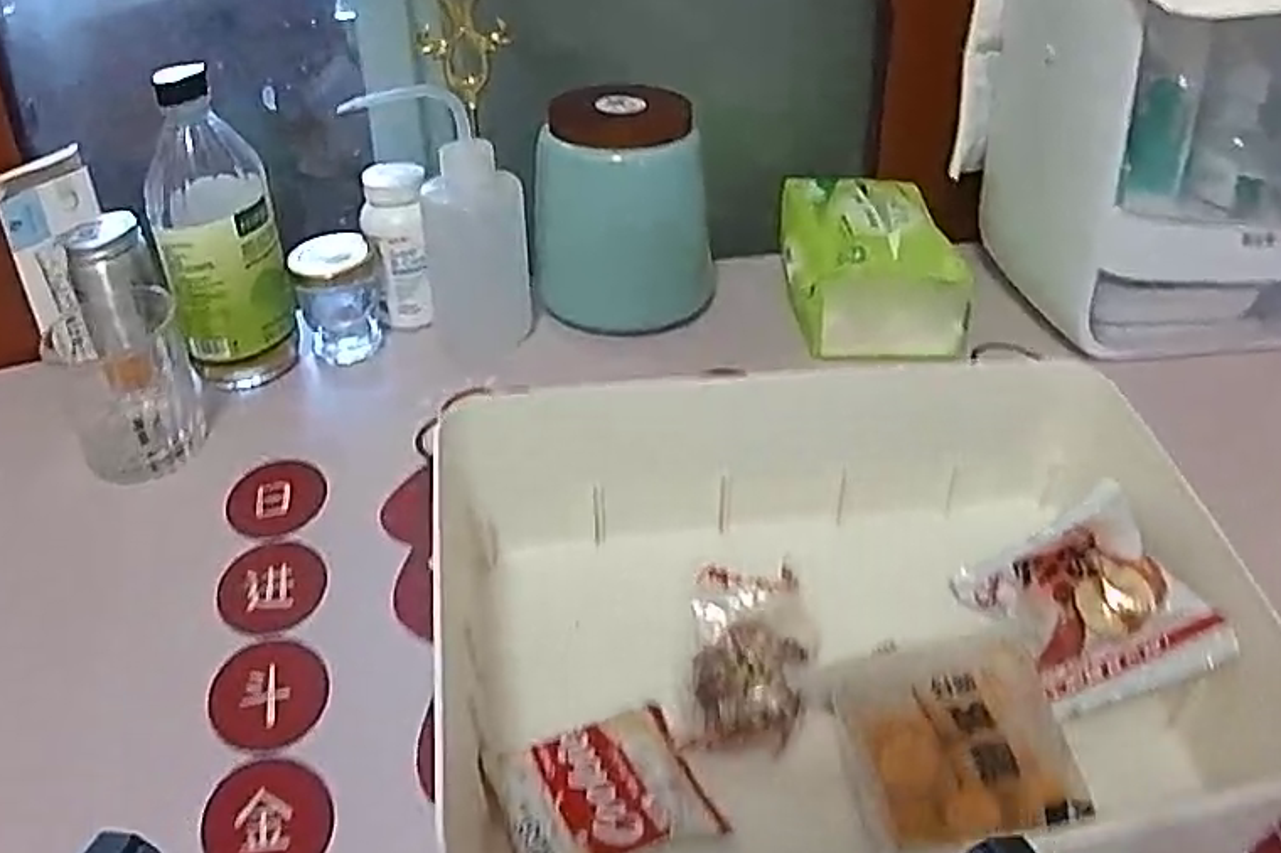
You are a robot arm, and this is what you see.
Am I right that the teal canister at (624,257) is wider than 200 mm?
no
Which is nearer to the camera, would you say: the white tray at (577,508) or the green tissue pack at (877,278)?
white tray
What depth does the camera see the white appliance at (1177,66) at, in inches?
18.6
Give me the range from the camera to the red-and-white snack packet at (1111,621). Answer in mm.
371
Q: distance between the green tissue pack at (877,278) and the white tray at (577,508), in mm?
244
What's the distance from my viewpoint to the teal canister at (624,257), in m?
0.596
